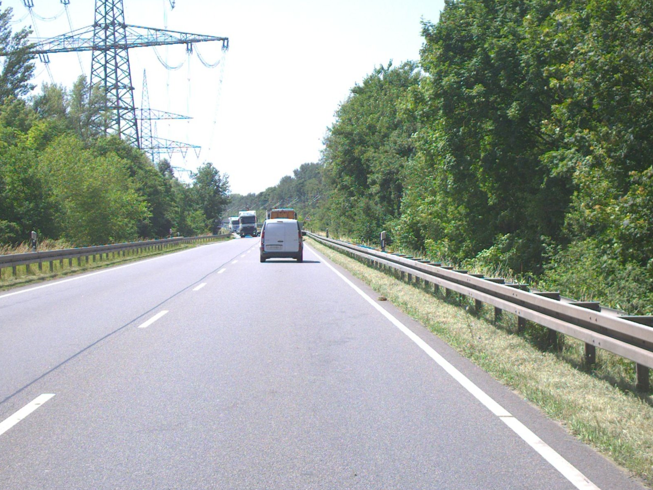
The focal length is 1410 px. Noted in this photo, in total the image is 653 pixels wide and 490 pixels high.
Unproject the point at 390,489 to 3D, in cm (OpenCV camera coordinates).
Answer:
(37, 140, 811)

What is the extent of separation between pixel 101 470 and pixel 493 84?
3199 cm

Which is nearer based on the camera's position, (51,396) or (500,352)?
(51,396)

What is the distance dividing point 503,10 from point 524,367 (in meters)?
27.4

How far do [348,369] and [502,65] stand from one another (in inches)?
1036

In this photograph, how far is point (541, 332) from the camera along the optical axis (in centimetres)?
1610

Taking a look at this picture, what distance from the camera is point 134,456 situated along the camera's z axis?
914 cm

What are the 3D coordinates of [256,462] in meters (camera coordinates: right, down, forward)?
(-0.45, 1.38, 8.96)

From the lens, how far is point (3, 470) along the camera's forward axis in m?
8.57

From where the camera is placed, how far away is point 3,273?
3497 centimetres

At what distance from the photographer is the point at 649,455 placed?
9.08m

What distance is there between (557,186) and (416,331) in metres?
20.5

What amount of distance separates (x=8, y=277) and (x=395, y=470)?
27646 millimetres

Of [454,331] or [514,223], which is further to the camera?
[514,223]

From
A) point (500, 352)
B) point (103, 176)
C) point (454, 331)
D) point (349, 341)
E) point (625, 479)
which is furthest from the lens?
point (103, 176)

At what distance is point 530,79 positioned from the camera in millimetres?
38992

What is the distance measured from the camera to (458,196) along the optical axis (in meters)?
52.6

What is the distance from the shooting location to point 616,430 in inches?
387

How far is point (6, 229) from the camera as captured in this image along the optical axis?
177 ft

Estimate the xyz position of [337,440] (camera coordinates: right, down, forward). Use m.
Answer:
(0.08, 1.37, 9.96)

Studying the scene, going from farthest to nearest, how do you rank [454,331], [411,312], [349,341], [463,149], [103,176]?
[103,176]
[463,149]
[411,312]
[454,331]
[349,341]

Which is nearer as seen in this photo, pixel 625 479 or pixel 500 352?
pixel 625 479

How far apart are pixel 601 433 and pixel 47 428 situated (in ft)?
13.1
